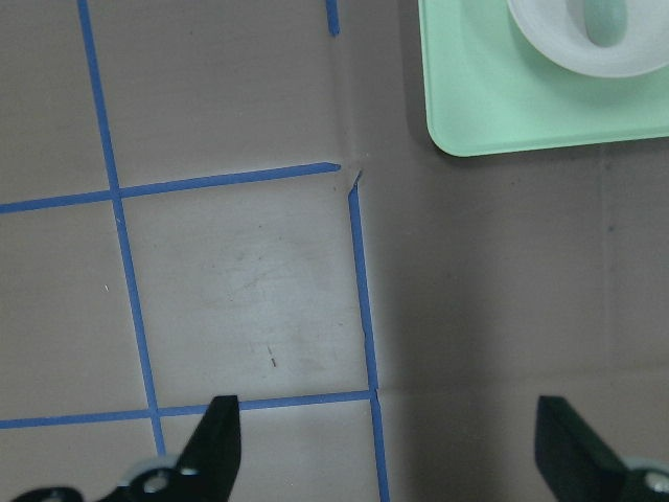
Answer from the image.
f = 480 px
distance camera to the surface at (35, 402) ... 52cm
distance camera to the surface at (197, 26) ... 46cm
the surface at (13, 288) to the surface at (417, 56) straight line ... 47cm
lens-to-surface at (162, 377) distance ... 51cm
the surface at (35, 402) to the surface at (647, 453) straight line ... 64cm
